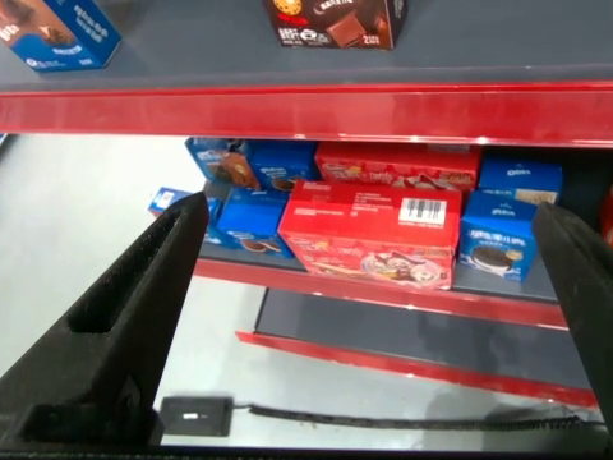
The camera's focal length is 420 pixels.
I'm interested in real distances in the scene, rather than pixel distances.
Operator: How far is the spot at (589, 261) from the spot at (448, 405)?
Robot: 1065 mm
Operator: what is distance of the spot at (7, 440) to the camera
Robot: It's 63 mm away.
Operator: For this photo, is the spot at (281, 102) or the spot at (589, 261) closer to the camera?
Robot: The spot at (589, 261), by the look of it.
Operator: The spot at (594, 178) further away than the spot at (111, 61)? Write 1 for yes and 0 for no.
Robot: 1
